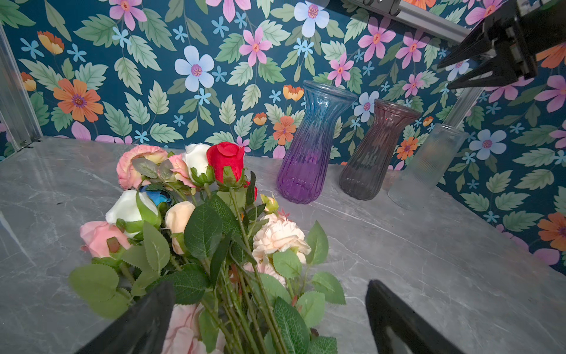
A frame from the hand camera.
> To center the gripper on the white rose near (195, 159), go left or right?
left
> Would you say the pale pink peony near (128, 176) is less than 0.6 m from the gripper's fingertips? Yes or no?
yes
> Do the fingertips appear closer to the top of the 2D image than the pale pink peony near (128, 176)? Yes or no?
no
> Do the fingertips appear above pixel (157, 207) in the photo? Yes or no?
no
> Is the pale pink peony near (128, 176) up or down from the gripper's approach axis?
down
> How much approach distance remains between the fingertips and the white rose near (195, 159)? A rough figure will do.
0.20 m
